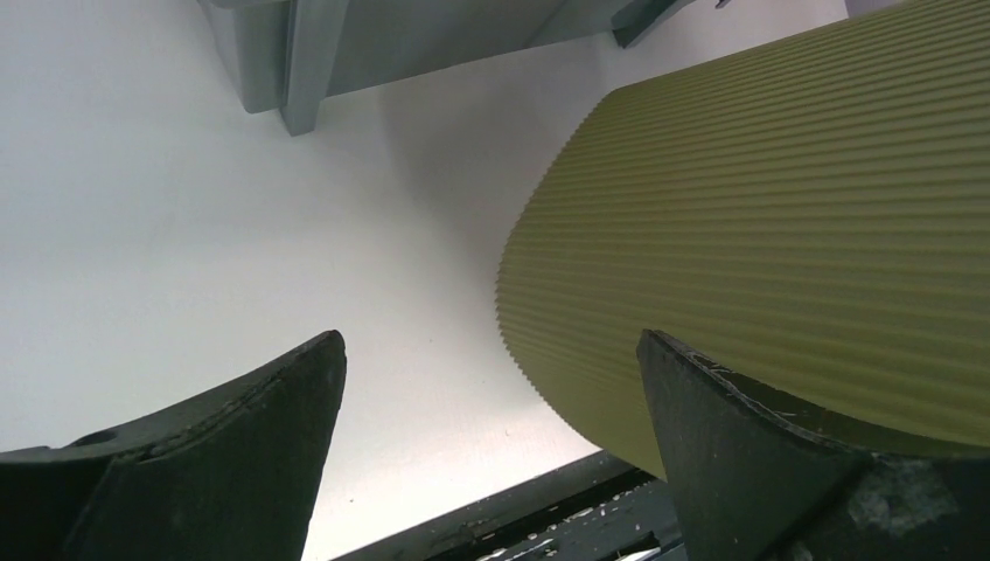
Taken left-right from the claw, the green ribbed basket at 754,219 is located 9cm right.
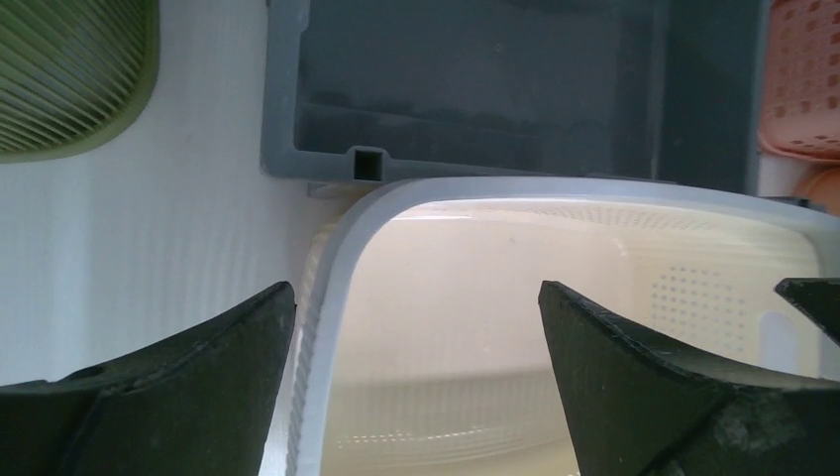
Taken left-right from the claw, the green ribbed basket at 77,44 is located 18cm left.
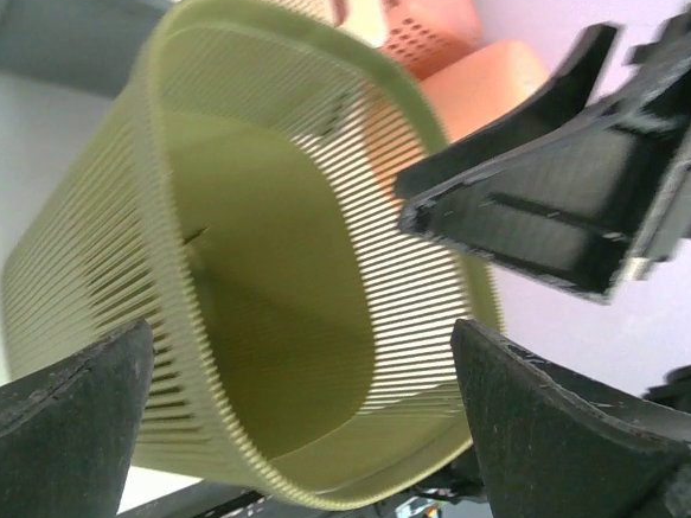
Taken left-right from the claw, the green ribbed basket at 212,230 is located 9cm left.
